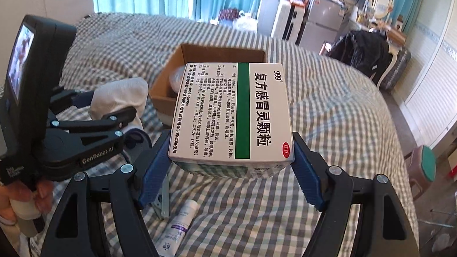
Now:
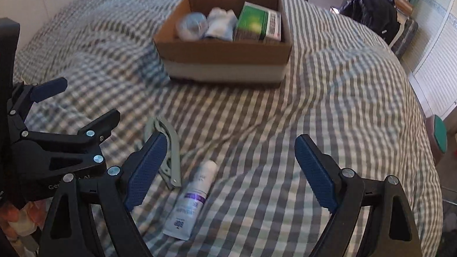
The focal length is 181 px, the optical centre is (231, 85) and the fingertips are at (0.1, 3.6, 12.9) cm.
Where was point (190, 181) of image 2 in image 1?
[176, 215]
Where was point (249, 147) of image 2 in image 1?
[225, 192]
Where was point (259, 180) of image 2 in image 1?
[230, 219]
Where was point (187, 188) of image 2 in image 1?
[173, 220]
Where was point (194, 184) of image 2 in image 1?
[179, 218]
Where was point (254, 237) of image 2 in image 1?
out of view
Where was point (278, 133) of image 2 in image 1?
[251, 182]
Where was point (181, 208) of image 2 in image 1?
[168, 235]
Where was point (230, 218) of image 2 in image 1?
[205, 245]
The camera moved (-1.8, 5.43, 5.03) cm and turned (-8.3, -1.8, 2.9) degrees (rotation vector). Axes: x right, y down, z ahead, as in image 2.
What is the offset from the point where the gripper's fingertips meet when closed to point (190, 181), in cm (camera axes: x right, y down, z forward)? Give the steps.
Same point in image 1: (176, 215)
Lens distortion: too large to triangulate
Depth ~ 21.8 cm
Right of the camera ~ -5.6 cm
Down from the camera ~ 13.1 cm
From the fingertips = (right, down, depth) - fingertips = (-5.6, 13.1, 21.8) - (0.1, 3.6, 12.9) = (-5.7, 9.5, 8.9) cm
If I closed now, would that point be between the fingertips? no
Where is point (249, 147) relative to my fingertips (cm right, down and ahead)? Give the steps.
Same point in image 1: (225, 192)
Lens distortion: too large to triangulate
Depth ~ 24.6 cm
Right of the camera ~ 2.7 cm
Down from the camera ~ 8.7 cm
From the fingertips = (right, down, depth) - fingertips = (2.7, 8.7, 24.6) - (0.1, 3.6, 12.9) = (2.6, 5.1, 11.7) cm
If I closed now, would that point be between the fingertips? no
